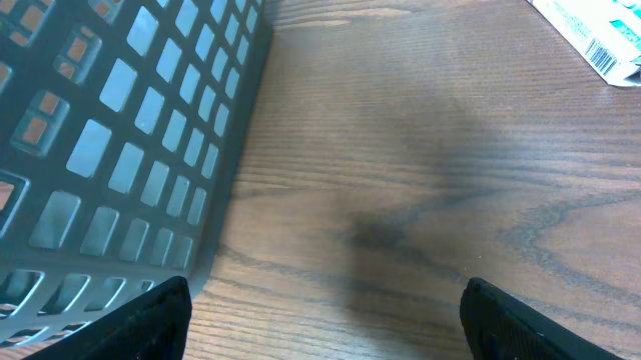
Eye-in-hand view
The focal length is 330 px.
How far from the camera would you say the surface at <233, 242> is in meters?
0.262 m
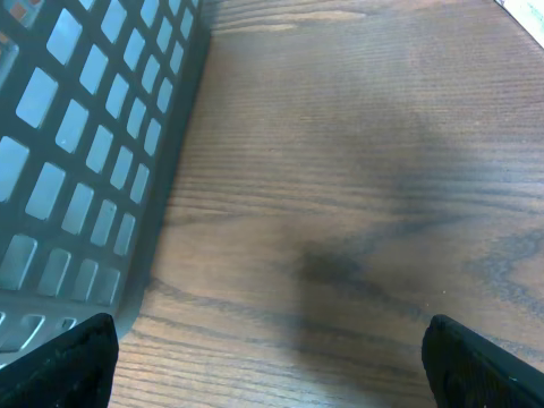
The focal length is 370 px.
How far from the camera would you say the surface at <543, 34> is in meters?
0.249 m
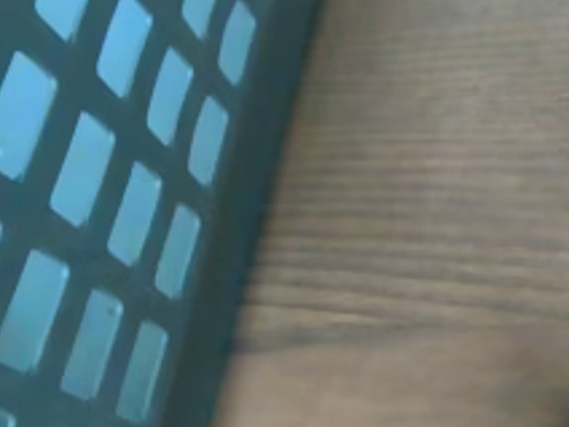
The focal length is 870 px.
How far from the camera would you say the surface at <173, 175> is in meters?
0.244 m
